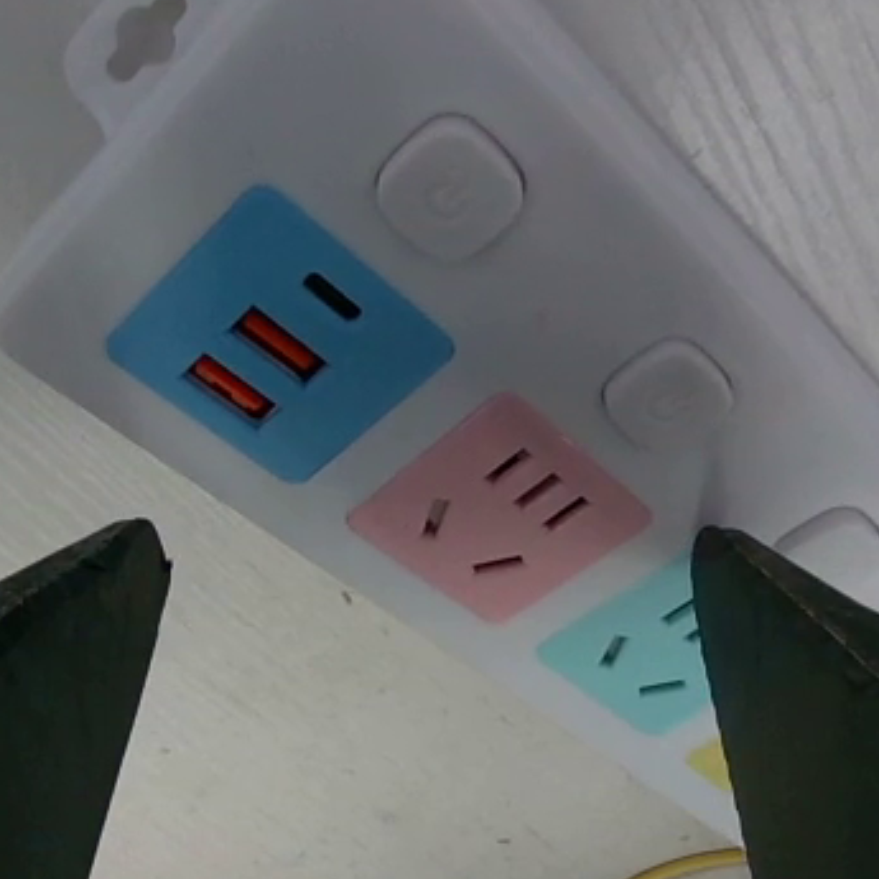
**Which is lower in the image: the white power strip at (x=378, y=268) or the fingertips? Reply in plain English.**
The fingertips are lower in the image.

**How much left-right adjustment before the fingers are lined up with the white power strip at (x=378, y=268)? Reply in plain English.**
Approximately 0.5 cm left.

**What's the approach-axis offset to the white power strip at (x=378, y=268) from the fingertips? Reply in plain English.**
Roughly 1.4 cm.

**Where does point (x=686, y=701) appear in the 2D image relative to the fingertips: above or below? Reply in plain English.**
Point (x=686, y=701) appears below the fingertips in the 2D image.

